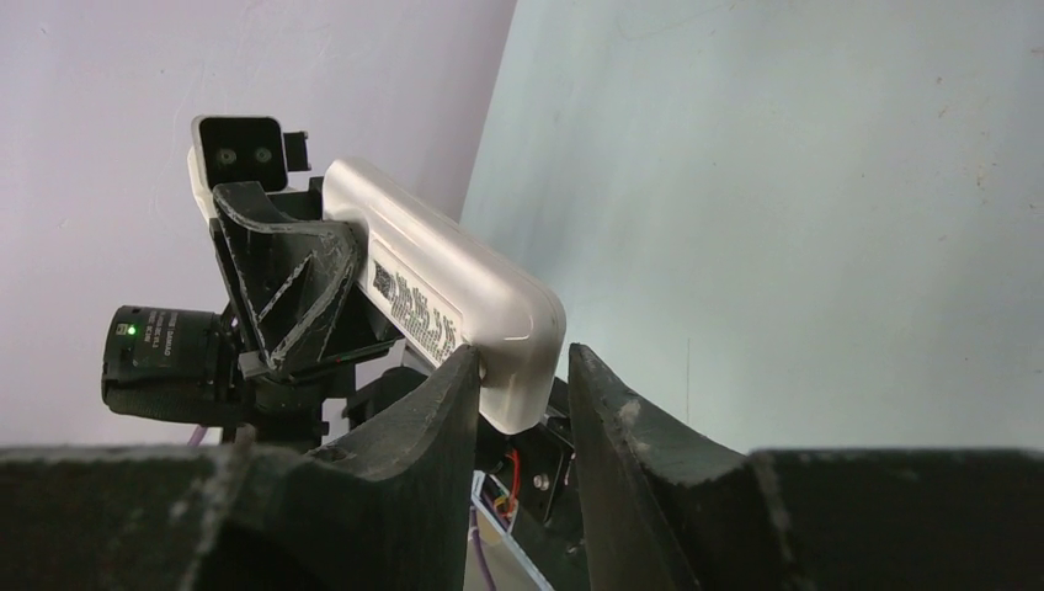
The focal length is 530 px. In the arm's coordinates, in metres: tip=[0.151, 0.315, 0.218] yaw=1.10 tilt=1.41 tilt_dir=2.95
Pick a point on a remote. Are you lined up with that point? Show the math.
Remote: at (443, 289)
Where the gripper would land if lowered vertically: (889, 415)
Error right in the picture: about -0.013 m
Error up in the picture: about 0.020 m
Picture right, in the arm's axes = (cos(yaw), sin(yaw)) = (cos(1.10), sin(1.10)) = (0.454, 0.891)
Picture up, in the arm's axes = (-sin(yaw), cos(yaw)) = (-0.891, 0.454)
Move = error right * picture right + error up * picture up = -0.013 * (0.454, 0.891) + 0.020 * (-0.891, 0.454) = (-0.024, -0.003) m
Goal = tip + move = (0.151, 0.315) + (-0.024, -0.003) = (0.127, 0.312) m
Distance to move = sqrt((-0.024)^2 + (-0.003)^2) = 0.024 m
Lined up (within 0.02 m)? 0.024 >= 0.02, so no
